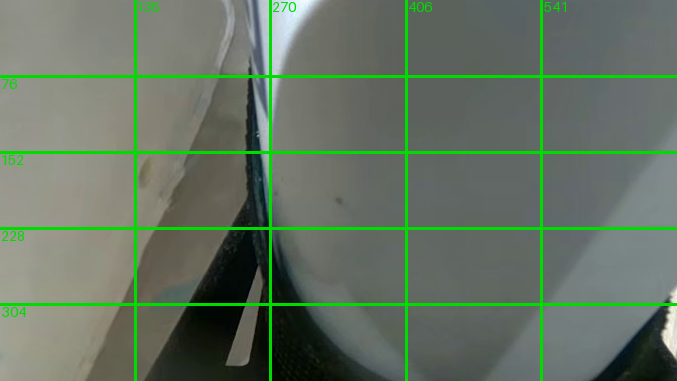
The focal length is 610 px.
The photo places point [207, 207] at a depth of 36.5cm.
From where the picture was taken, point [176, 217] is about 36.4cm away.
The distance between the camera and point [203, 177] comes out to 37.2cm.
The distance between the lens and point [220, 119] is 38.7cm.
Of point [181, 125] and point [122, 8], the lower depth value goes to point [122, 8].
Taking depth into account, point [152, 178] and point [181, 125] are 3.8cm apart.
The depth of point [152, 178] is 34.2cm.
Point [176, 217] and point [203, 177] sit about 2.9cm from each other.
